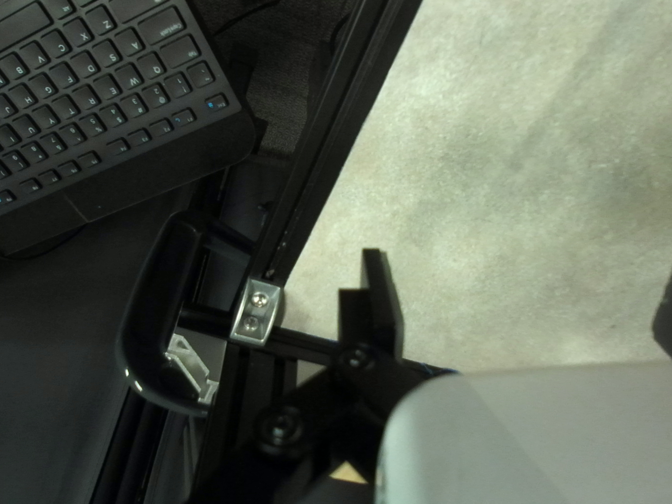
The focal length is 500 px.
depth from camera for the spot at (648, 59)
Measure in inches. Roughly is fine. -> 8in.
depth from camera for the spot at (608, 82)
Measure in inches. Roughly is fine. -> 8in.
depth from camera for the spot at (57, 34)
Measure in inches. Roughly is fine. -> 13in.
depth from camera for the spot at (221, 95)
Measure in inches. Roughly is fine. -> 14in.
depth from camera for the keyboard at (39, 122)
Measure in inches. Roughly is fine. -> 15in.
